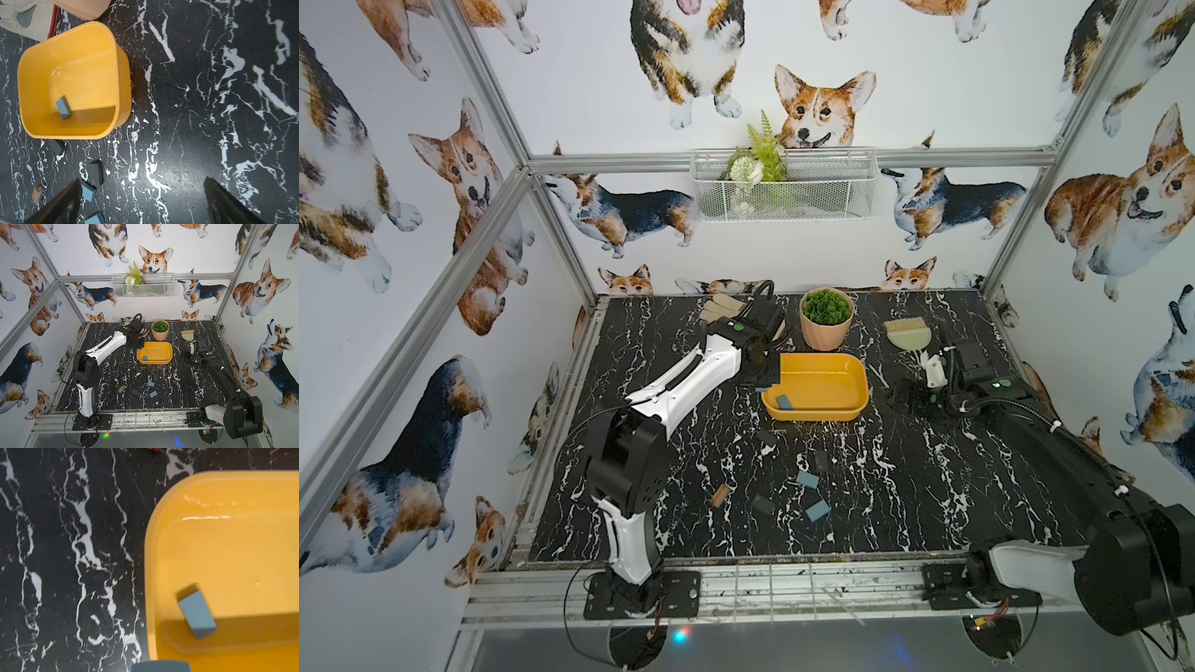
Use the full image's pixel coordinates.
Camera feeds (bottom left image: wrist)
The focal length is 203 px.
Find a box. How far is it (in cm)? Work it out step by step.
Location: (197, 612)
Endpoints: (188, 595), (207, 635)
Size in the image = sqrt((207 - 188)**2 + (635 - 595)**2) = 44 px
Physical size ~ 4.4 cm
Distance = focal length * physical size / size in the image = 203 * 4.4 / 44 = 20.3 cm
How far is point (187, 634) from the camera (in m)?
0.21
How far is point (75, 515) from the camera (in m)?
0.20
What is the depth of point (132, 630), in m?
0.21
